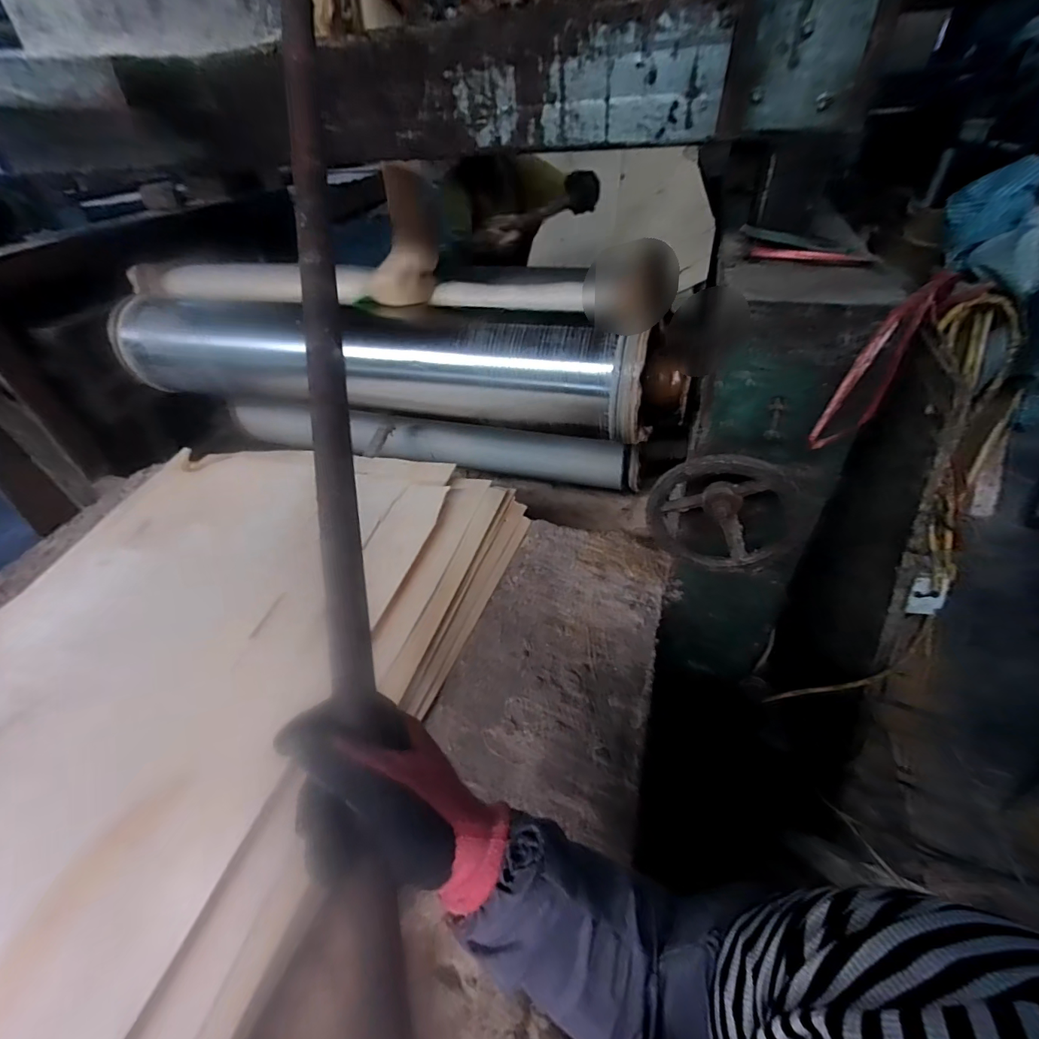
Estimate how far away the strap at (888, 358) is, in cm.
44.8
